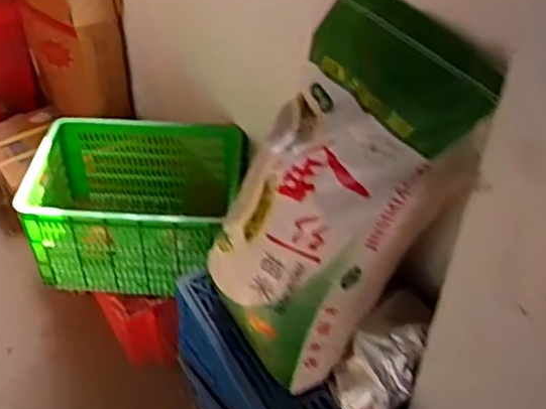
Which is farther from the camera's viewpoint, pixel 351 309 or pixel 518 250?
pixel 351 309

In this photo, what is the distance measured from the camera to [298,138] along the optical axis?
107.3cm

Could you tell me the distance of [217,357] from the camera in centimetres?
125.0

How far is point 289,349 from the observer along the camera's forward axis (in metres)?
1.11

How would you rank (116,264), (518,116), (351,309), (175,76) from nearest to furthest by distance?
(518,116) < (351,309) < (116,264) < (175,76)

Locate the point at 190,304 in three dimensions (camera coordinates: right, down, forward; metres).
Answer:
(-0.165, 0.195, 1.287)

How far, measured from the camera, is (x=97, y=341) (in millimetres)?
1764

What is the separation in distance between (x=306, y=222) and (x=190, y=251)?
51.0cm

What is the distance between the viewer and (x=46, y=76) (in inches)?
87.73

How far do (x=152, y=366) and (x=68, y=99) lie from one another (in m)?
1.01

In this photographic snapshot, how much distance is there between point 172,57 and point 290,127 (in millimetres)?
849

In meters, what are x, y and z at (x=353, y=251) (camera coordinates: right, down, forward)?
(0.120, 0.069, 1.014)

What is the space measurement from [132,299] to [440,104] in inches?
35.75

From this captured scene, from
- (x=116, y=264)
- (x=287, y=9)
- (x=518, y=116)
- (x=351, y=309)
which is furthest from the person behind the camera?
(x=116, y=264)

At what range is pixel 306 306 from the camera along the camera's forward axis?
107.1 centimetres

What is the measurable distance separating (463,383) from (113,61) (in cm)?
153.6

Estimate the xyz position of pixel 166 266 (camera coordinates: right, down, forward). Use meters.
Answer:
(-0.246, 0.140, 1.488)

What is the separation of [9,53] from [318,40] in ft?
5.66

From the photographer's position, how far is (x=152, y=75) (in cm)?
200.8

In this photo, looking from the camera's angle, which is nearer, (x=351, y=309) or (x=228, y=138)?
(x=351, y=309)

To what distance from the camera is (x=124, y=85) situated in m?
2.14

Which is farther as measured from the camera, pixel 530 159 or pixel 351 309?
pixel 351 309

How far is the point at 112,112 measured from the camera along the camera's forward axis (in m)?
2.17
